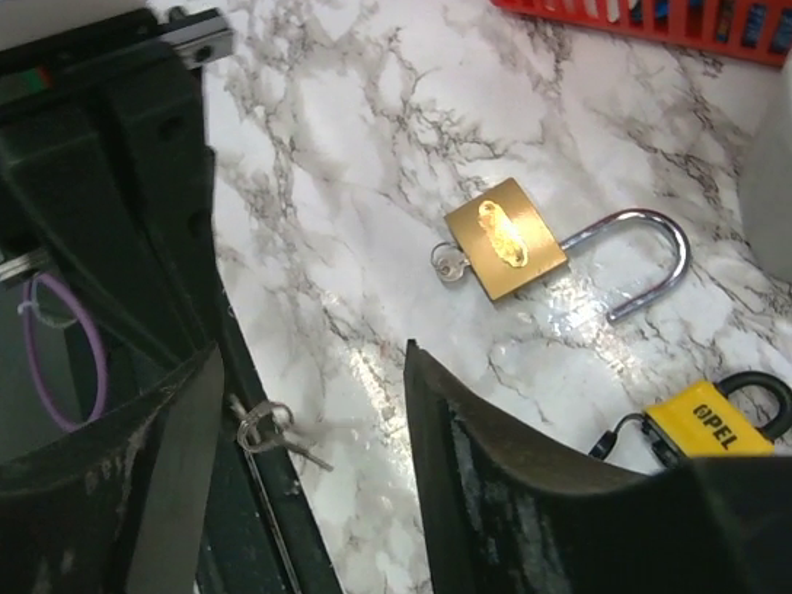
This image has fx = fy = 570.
> Could a small leftward step, from the camera's view, help line the gripper up with the yellow padlock at 715,414?
no
> To slip past the yellow padlock at 715,414 without contact, should the gripper travel along the left or right part of the frame?
left
> If a right-to-left scan line sweeps across the photo, does it pass the gripper before or after the brass padlock at 504,246?
after
